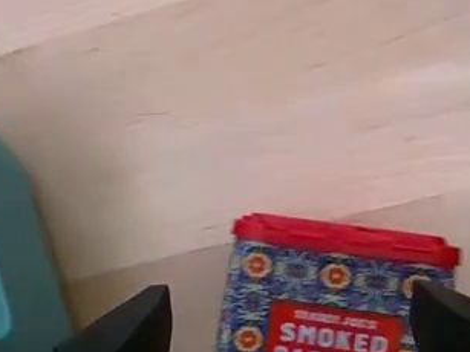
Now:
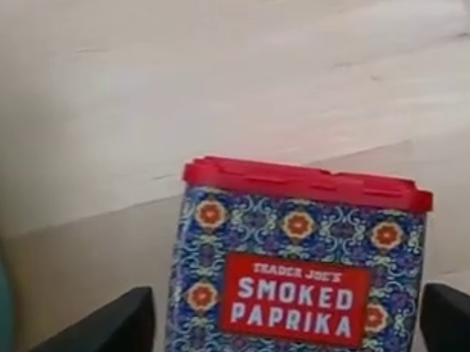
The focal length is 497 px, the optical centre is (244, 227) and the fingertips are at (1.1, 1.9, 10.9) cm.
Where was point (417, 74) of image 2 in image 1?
[447, 135]
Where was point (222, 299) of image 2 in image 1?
[266, 342]
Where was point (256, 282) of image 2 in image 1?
[297, 327]
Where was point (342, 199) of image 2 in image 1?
[376, 254]
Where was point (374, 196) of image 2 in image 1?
[406, 251]
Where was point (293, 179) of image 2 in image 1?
[331, 235]
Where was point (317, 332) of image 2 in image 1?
out of view
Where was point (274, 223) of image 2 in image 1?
[314, 274]
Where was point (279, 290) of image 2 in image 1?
[318, 335]
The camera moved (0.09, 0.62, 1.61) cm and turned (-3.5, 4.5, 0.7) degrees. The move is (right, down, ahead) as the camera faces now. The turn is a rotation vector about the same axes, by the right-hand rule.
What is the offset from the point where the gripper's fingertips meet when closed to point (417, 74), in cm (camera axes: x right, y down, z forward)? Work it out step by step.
Match in image 1: (447, 135)
Lens distortion: small
Corrected for the turn = (447, 135) rotated by (3.5, -4.5, -0.7) degrees = (404, 104)
Shift in y = 104 - 74 = 30 px
Pixels from centre = 104 - 227 = -123 px
Depth = (focal length * move down - pixels from centre * move ahead) / shift = (497 * 0.62 - (-123) * 1.61) / 30 = (308.14 - (-198.03)) / 30 = 506.17 / 30 = 16.9 cm
Right of the camera = (x - centre x) * depth / focal length = (417 - 244) * 16.9 / 497 = 5.9 cm
Down from the camera = (y - centre y) * depth / focal length = (74 - 227) * 16.9 / 497 = -5.2 cm
From the fingertips = (right, down, depth) - fingertips = (5.9, -5.2, 16.9) - (1.1, 1.9, 10.9) = (4.8, -7.1, 6.0) cm
Between the fingers? no
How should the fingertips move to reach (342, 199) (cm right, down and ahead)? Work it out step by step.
Match in image 1: (376, 254)
Lens distortion: small
Corrected for the turn = (376, 254) rotated by (3.5, -4.5, -0.7) degrees = (335, 222)
Shift in y = 222 - 199 = 23 px
Pixels from centre = 222 - 227 = -5 px
Depth = (focal length * move down - pixels from centre * move ahead) / shift = (497 * 0.62 - (-5) * 1.61) / 23 = (308.14 - (-8.05)) / 23 = 316.19 / 23 = 13.7 cm
Right of the camera = (x - centre x) * depth / focal length = (342 - 244) * 13.7 / 497 = 2.7 cm
Down from the camera = (y - centre y) * depth / focal length = (199 - 227) * 13.7 / 497 = -0.8 cm
From the fingertips = (right, down, depth) - fingertips = (2.7, -0.8, 13.7) - (1.1, 1.9, 10.9) = (1.6, -2.7, 2.8) cm
Between the fingers? no
